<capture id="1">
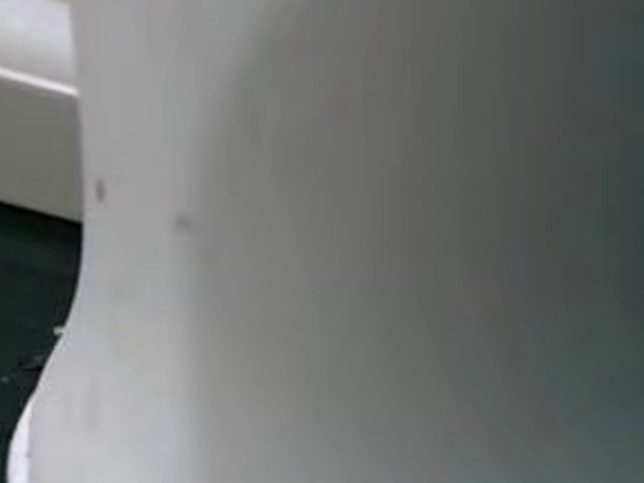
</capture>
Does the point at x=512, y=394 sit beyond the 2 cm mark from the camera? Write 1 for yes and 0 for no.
1
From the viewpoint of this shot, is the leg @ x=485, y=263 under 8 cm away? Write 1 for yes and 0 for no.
1
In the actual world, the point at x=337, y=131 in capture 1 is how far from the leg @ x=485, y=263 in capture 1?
about 1.1 cm
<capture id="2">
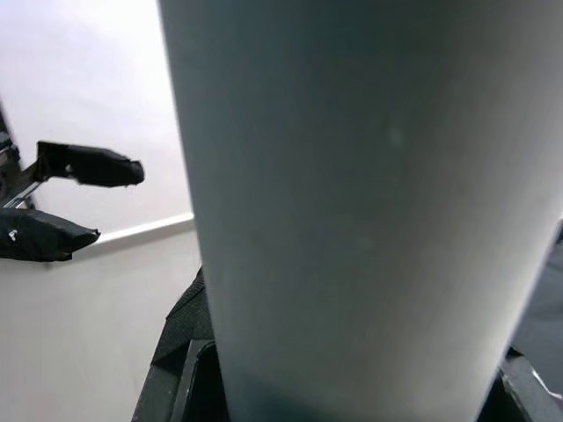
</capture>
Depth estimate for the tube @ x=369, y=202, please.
about 4.5 cm
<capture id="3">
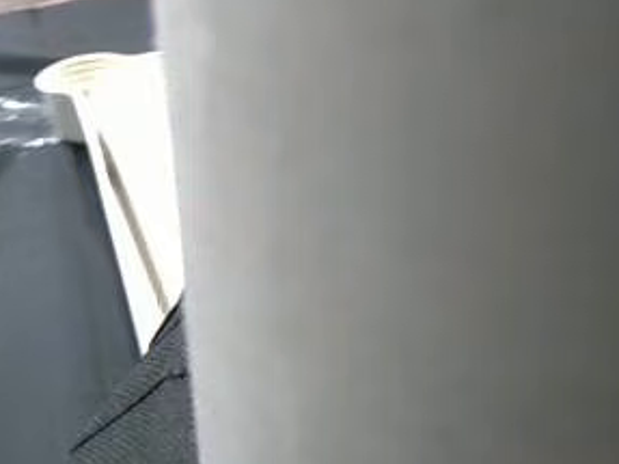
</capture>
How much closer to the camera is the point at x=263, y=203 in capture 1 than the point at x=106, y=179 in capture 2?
19.5 cm
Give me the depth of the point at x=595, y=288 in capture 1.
about 5.1 cm
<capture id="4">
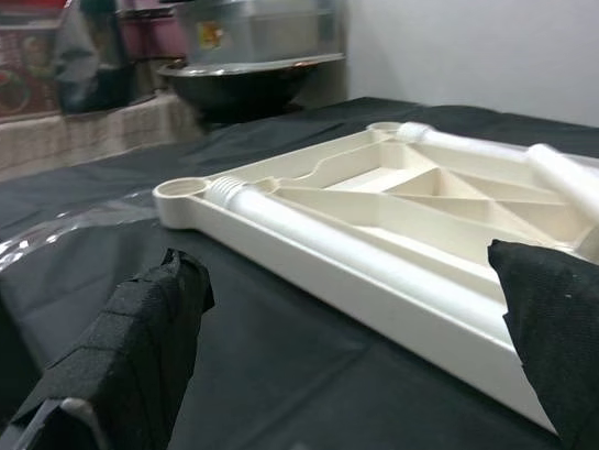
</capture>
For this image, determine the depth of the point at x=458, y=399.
about 24.6 cm
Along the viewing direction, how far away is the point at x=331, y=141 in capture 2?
about 4.3 cm
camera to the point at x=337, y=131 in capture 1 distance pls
about 4.8 cm
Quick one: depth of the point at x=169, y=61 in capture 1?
about 5.5 cm
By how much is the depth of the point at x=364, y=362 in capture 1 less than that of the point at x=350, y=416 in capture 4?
19.4 cm
